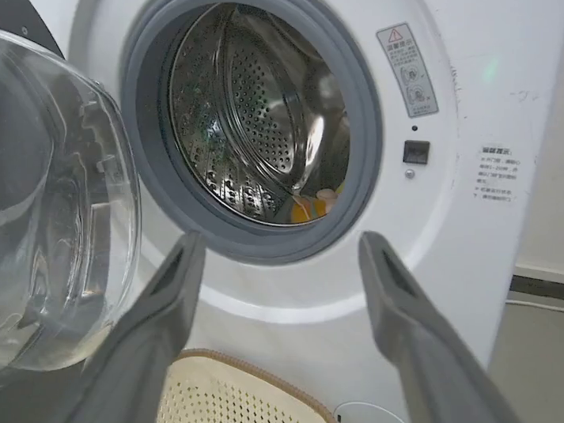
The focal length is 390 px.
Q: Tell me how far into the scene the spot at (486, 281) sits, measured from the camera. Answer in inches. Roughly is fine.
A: Somewhere near 15 inches.
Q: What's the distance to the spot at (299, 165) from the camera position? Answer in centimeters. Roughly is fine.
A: That's 87 centimeters.
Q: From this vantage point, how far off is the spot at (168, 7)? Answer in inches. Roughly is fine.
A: Depth: 16 inches.
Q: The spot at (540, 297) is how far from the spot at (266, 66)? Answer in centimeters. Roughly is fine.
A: Roughly 80 centimeters.
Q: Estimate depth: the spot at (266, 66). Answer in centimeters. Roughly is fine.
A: Around 79 centimeters.
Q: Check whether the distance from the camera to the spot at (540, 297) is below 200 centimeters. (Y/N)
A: Y
